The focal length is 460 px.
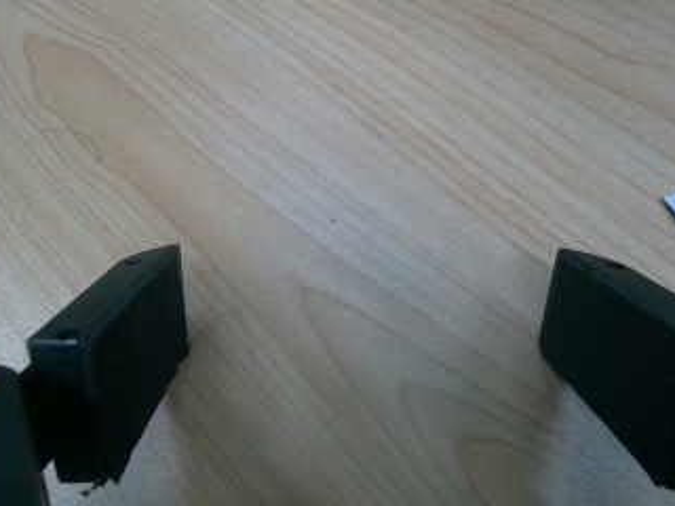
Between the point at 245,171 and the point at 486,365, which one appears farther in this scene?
the point at 245,171

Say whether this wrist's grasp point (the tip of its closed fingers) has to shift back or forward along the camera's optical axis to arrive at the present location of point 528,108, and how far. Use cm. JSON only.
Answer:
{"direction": "forward", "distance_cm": 2.5}

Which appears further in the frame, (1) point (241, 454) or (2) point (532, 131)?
(2) point (532, 131)

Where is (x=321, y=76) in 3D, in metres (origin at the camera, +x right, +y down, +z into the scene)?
(-0.005, -0.054, 0.140)

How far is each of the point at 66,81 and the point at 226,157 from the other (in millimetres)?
60

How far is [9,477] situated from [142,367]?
0.089 feet

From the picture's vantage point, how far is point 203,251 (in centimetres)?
11.1

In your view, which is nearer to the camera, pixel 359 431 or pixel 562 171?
pixel 359 431

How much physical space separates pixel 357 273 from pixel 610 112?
0.093 metres

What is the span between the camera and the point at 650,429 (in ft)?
0.224

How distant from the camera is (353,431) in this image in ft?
0.306

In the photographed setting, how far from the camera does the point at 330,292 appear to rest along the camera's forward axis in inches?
4.22

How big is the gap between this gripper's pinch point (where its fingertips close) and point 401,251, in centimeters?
1.3

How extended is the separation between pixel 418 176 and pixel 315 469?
3.01 inches

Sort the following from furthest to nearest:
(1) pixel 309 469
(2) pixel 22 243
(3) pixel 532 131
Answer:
(3) pixel 532 131 > (2) pixel 22 243 > (1) pixel 309 469

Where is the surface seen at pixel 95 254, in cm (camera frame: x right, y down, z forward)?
(-5.9, 0.0, 10.9)

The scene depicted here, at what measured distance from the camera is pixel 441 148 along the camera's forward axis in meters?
0.129

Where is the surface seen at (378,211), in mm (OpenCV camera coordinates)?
(10, -11, 118)

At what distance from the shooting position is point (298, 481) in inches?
3.48

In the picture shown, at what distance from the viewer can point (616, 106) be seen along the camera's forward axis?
13.9 cm

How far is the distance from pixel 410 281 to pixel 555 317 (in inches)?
1.29

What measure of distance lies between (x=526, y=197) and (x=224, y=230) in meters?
0.079

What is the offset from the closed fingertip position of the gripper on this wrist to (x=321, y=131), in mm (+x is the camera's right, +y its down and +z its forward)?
(-9, -41, 18)

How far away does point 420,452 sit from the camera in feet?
0.302

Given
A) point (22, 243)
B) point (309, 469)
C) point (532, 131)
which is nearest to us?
point (309, 469)

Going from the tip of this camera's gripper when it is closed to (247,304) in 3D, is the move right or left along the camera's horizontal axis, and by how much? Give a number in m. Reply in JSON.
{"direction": "left", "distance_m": 0.025}

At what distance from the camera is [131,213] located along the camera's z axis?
4.53 inches
